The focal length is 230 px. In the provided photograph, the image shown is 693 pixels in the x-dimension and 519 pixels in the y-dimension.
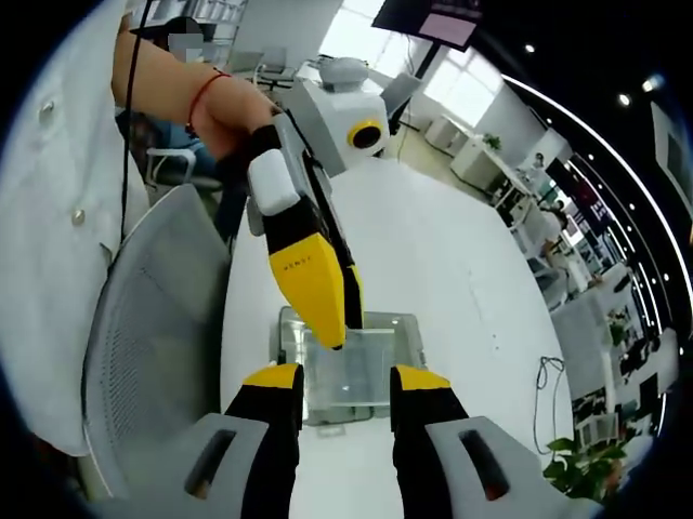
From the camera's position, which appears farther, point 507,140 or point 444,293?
point 507,140

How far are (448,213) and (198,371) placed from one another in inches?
32.89

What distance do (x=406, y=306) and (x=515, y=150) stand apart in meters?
6.43

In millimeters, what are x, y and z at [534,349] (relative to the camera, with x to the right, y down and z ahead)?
(622, 284, 531)

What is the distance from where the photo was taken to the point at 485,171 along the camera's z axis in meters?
3.21

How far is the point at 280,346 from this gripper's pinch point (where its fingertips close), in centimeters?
16.7

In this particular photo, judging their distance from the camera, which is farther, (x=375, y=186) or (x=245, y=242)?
(x=375, y=186)

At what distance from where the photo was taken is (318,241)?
0.09 meters

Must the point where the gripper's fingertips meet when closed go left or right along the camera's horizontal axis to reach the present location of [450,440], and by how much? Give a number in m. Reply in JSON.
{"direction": "right", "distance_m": 0.026}

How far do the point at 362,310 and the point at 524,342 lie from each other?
67.1 centimetres

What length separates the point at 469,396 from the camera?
0.36 m

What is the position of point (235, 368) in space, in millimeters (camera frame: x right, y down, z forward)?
(-151, 141, 262)

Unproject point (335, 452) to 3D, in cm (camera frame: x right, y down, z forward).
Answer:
(-1.7, 26.1, 23.9)

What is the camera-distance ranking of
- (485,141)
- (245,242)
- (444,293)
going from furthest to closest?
(485,141) → (444,293) → (245,242)

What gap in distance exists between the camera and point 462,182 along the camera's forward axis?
11.192 ft

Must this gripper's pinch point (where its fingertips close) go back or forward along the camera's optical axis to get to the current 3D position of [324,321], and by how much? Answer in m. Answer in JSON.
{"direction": "back", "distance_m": 0.021}

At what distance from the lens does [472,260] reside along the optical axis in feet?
2.11

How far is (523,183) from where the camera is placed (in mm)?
2918

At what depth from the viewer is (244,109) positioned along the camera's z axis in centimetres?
10.7

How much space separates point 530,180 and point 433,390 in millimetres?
4379

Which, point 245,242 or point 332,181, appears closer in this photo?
point 245,242

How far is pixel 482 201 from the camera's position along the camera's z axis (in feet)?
10.81

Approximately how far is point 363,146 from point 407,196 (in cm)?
58.7

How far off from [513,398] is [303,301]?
0.62 meters

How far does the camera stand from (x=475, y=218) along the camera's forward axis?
33.36 inches

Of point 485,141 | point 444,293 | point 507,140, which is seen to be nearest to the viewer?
point 444,293

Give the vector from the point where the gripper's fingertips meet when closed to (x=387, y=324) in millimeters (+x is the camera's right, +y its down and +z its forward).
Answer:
(61, 37, 237)
